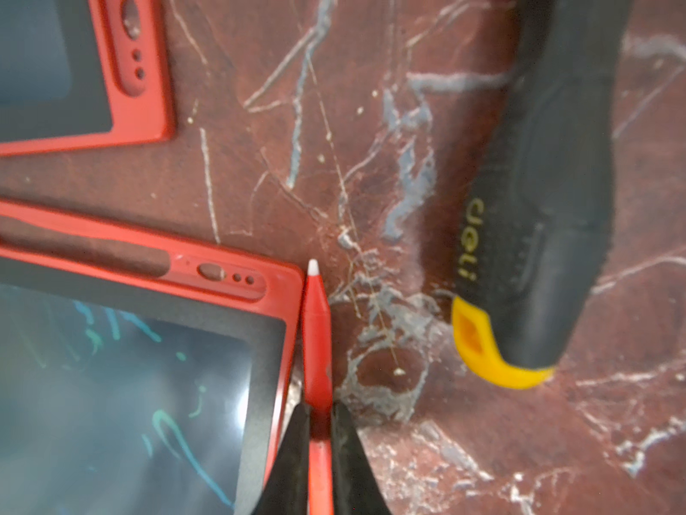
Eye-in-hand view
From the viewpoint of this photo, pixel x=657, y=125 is 76 millimetres away.
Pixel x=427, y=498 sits 106 millimetres from the camera.
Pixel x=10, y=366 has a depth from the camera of 91 millimetres.
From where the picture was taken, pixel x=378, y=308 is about 88 millimetres away.
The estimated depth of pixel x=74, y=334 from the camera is 88 millimetres.
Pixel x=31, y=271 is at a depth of 83 millimetres.
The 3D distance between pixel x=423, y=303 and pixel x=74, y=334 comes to 112 millimetres.
